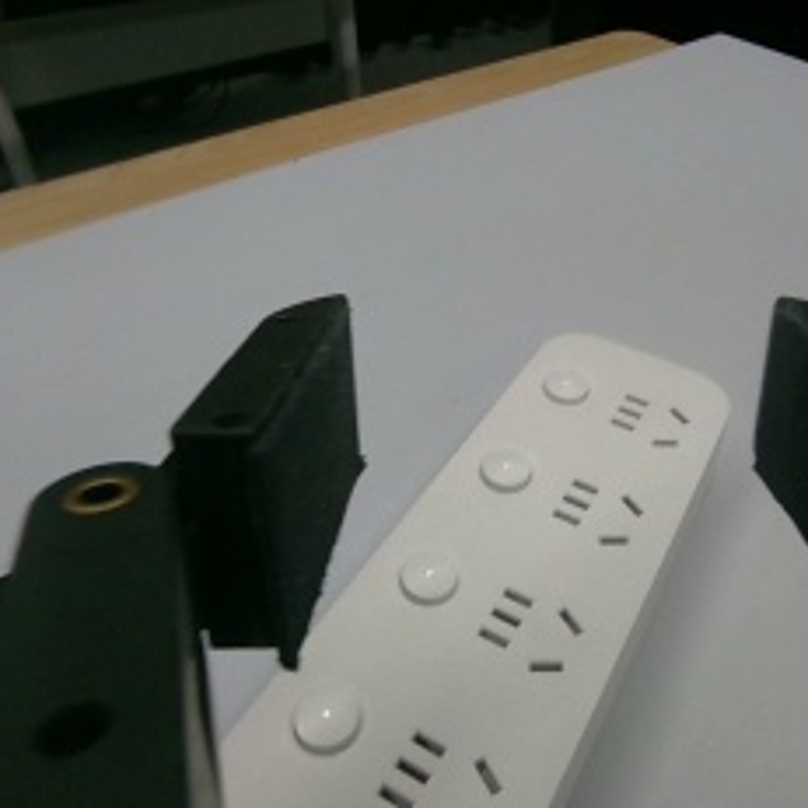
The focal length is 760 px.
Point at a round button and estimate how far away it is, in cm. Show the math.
Location: (327, 715)
Opposite edges: (295, 722), (358, 722)
Size in the image = 358 - 295 = 63 px
Physical size ≈ 1.4 cm
Depth = focal length * physical size / size in the image = 760 * 1.4 / 63 = 16.9 cm
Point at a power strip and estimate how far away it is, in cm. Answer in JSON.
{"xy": [438, 711], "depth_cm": 17.1}
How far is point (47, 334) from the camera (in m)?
0.315
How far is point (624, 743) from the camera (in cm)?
19.7
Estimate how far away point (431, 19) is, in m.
2.240
